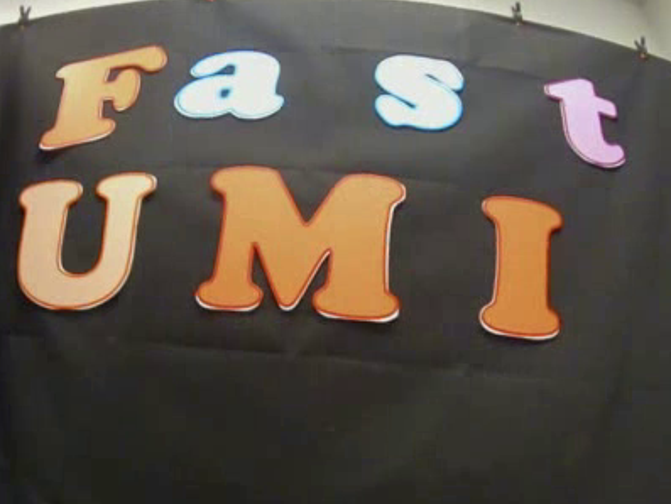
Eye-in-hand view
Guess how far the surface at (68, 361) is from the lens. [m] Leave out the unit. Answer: 1.22
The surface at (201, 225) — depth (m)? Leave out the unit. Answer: 1.27
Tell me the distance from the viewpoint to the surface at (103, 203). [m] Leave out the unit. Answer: 1.30
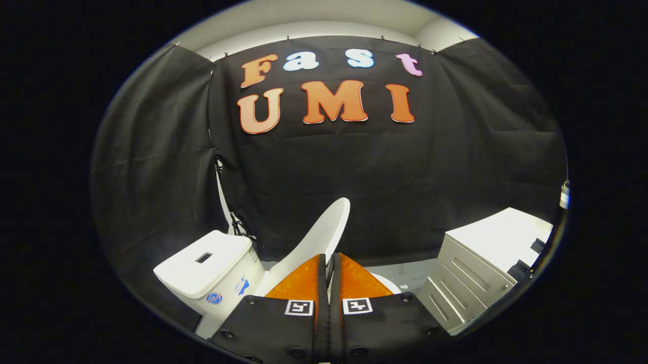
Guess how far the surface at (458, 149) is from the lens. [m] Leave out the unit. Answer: 1.02
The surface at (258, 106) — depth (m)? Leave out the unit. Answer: 1.04
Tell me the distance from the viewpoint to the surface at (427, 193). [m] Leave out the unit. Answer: 1.17
